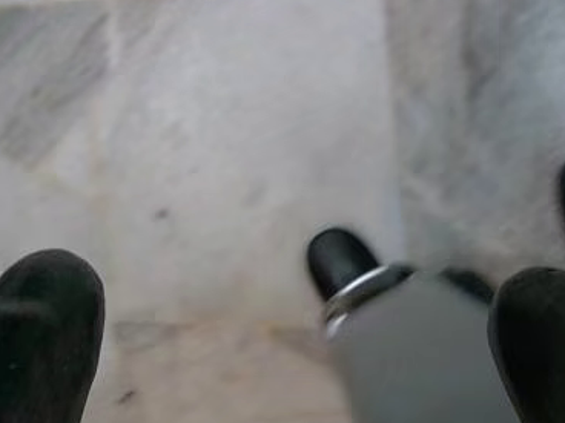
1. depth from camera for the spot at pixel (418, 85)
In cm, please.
63.0 cm
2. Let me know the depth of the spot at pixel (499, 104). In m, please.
0.629 m
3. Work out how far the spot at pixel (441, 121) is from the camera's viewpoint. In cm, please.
63.0 cm
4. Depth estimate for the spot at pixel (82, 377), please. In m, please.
0.089 m
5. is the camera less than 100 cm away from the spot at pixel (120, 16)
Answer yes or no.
yes
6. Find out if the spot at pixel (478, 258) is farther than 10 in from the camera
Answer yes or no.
yes
